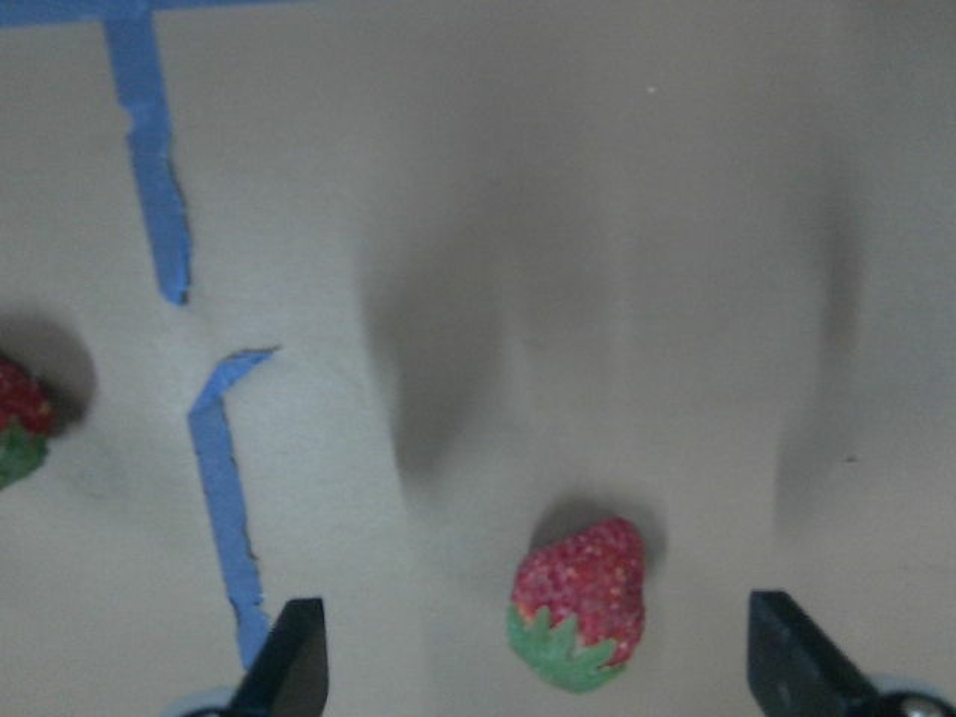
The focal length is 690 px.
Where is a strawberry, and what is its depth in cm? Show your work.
Pixel: (575, 616)
Edge pixels: (511, 604), (643, 604)
Size in the image = 643 - 511 = 132 px
Physical size: about 2.9 cm
Depth = focal length * physical size / size in the image = 690 * 2.9 / 132 = 15.2 cm
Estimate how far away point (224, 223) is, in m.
0.146
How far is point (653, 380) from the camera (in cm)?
15.7
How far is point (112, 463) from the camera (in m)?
0.170
